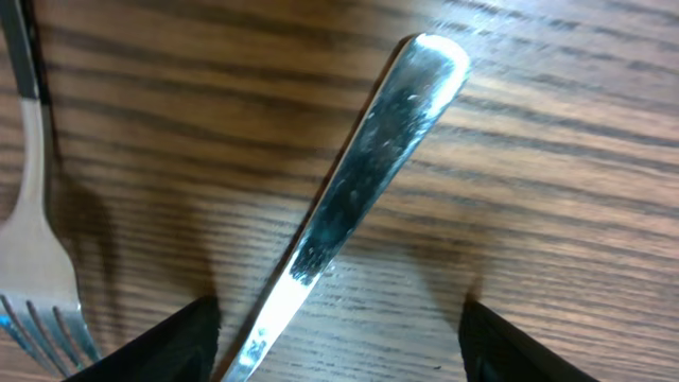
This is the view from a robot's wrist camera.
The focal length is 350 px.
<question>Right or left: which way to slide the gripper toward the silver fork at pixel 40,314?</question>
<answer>left</answer>
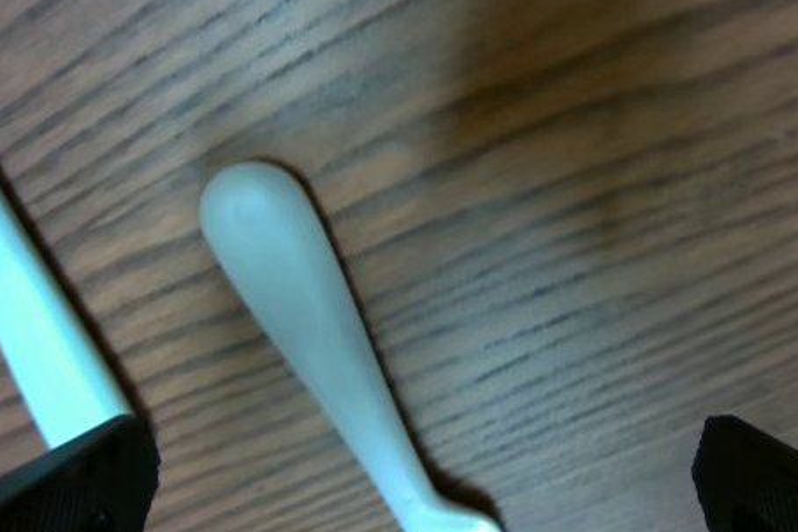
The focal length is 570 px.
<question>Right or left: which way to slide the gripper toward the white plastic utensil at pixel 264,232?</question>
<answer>left</answer>
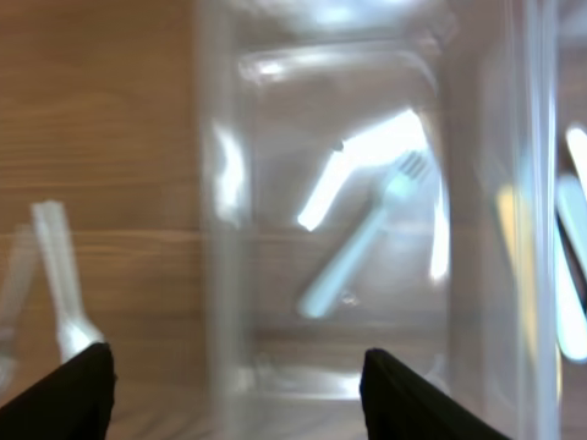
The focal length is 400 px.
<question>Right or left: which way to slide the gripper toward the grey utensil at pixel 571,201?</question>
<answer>right</answer>
